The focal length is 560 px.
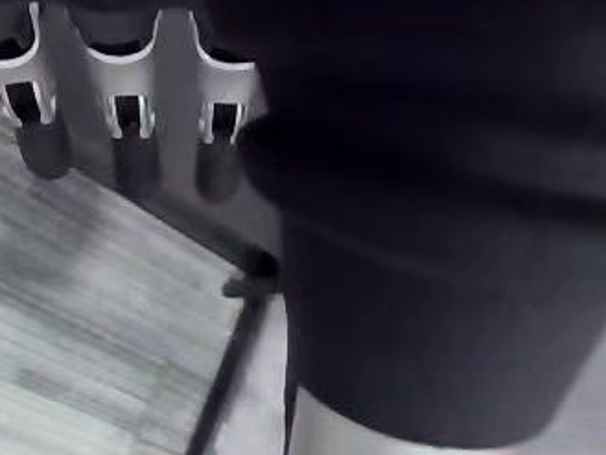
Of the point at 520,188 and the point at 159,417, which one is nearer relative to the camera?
the point at 520,188

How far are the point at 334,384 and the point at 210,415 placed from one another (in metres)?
0.696

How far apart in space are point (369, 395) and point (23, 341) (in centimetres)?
63.5

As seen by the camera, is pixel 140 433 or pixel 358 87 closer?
pixel 358 87

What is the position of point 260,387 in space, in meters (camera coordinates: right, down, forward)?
(-0.056, 0.215, 0.731)

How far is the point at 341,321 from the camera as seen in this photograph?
0.066 metres

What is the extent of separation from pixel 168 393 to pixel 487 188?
69.7 cm

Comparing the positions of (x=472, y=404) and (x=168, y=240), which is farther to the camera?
(x=168, y=240)

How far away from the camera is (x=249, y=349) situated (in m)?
0.748

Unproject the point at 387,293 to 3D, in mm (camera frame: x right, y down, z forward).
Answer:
(9, 7, 61)

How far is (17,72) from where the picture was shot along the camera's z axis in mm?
132

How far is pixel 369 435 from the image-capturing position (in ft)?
0.232

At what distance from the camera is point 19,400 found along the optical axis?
1.951ft

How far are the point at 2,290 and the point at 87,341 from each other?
0.114 m

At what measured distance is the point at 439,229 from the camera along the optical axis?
0.184 ft

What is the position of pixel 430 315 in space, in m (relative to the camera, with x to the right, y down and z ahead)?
(0.013, 0.009, 0.060)

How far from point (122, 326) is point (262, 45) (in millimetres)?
658

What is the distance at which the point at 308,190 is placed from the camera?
0.063 m

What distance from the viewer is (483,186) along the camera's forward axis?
0.054 m

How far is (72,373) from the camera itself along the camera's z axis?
2.062 feet

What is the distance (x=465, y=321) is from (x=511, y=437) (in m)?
0.019
